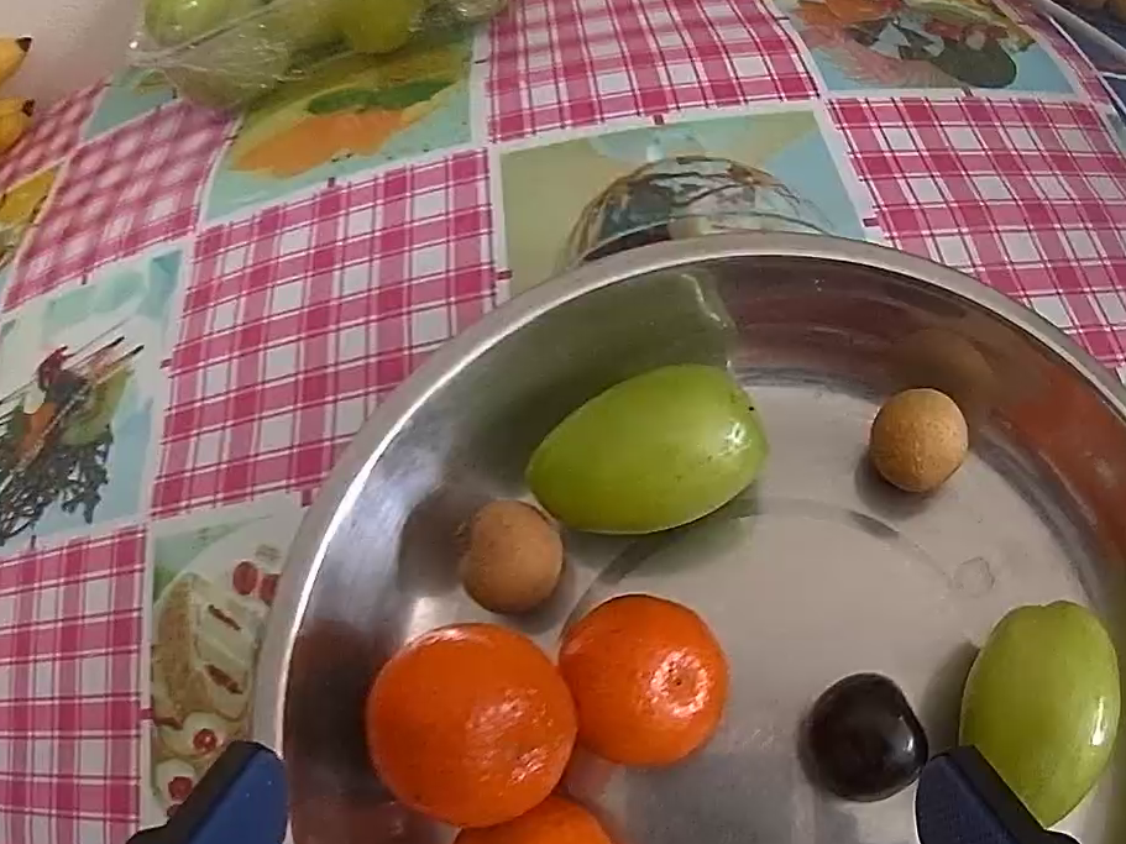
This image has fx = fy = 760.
**Were the green fruit at pixel (668, 443) swapped with the dark cherry at pixel (860, 733), would the green fruit at pixel (668, 443) move toward the left side of the frame? Return JSON.**
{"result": "no"}

**Suppose the green fruit at pixel (668, 443) was accidentally set down in the dark cherry at pixel (860, 733)'s spot. To return it, should it go right or left in this view? Return JSON.**
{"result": "left"}

**If the photo is rotated 90 degrees clockwise, which ends up farther right: the green fruit at pixel (668, 443) or the dark cherry at pixel (860, 733)? Return JSON.**
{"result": "the green fruit"}

